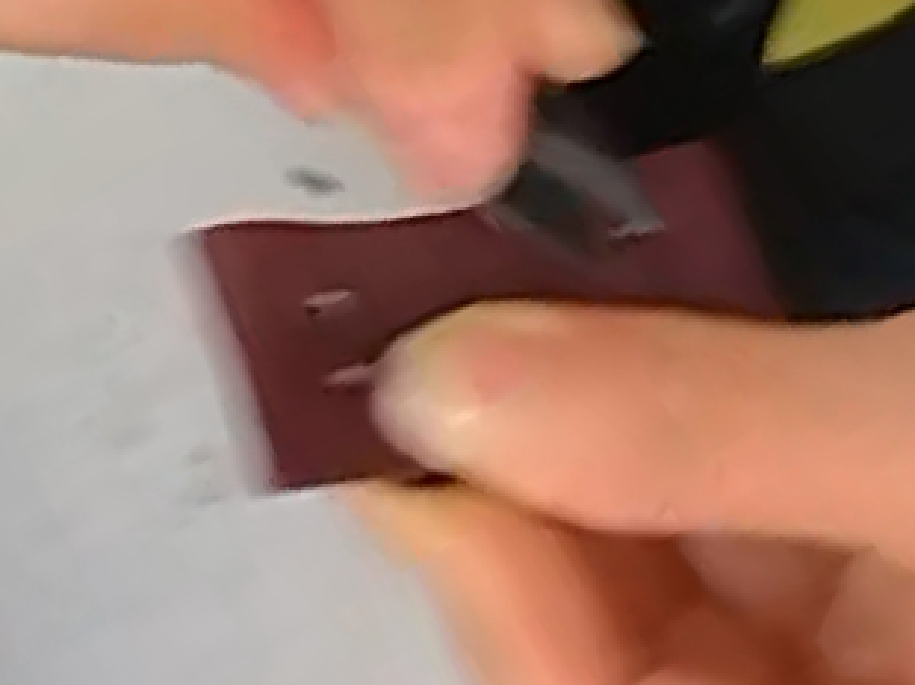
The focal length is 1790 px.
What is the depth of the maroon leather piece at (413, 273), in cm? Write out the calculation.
Opposite edges: (230, 369), (771, 276)
Actual span ≈ 5.6 cm
Apparent span = √((771 - 230)² + (369 - 276)²) = 549 px
Distance from the camera = focal length · actual span / apparent span = 1790 · 5.6 / 549 = 18.3 cm
